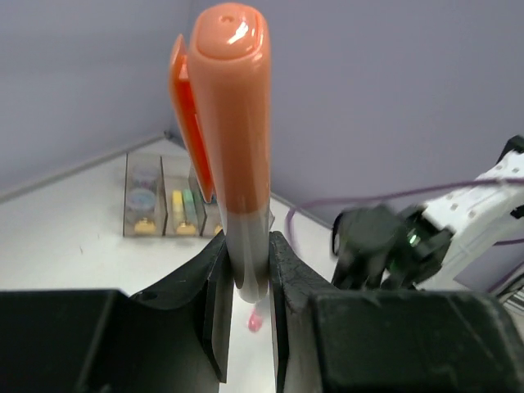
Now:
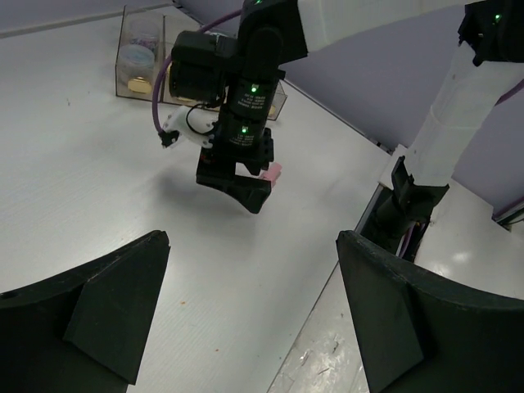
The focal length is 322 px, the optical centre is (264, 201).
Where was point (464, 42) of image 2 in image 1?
moved
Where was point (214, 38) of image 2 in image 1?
moved
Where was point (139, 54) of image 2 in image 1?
[143, 197]
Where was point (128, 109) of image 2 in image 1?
[135, 247]
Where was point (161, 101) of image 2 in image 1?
[164, 235]
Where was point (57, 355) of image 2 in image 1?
on the gripper
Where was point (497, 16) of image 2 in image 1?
moved
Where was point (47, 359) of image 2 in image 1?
on the gripper
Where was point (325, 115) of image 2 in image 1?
[309, 222]
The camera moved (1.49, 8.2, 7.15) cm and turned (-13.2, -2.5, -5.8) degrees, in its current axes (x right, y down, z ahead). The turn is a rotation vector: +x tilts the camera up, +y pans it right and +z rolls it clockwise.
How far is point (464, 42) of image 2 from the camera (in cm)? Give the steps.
Match in image 1: it moved, so can't triangulate
Depth ≈ 35.3 cm
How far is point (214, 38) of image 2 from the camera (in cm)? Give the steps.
Match in image 1: it moved, so can't triangulate
Depth ≈ 35.1 cm
